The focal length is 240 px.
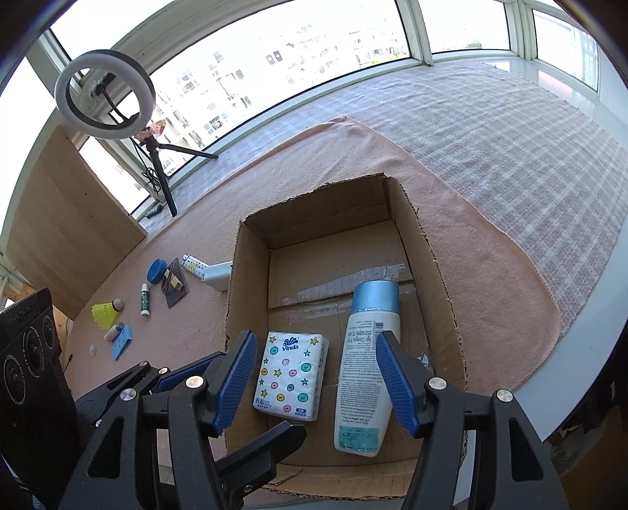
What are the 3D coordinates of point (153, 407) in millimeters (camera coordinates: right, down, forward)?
(-57, 48, 62)

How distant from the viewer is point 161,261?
0.386 metres

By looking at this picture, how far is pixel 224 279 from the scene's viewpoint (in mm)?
277

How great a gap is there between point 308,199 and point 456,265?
16.5 centimetres

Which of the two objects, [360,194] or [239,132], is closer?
[360,194]

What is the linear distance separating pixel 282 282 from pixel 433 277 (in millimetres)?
162

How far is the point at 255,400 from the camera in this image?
184 millimetres

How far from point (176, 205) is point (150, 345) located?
349 millimetres

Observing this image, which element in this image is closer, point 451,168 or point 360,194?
point 360,194

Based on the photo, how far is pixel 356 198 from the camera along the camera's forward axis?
0.239m

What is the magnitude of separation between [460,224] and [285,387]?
0.240 metres

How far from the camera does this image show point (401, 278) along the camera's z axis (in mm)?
221

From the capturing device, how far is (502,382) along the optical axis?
5.75 inches

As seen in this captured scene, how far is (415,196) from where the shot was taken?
10.53 inches

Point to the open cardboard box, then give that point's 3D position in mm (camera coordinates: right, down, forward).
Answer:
(436, 276), at (86, 3, 155)

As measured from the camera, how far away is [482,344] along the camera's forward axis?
0.170 m

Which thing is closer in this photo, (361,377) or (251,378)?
(361,377)

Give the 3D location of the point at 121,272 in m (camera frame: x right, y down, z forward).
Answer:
(-0.502, -0.001, 0.481)

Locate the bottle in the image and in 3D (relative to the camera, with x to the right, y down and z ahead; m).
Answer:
(363,377), at (0.036, 0.077, 0.165)
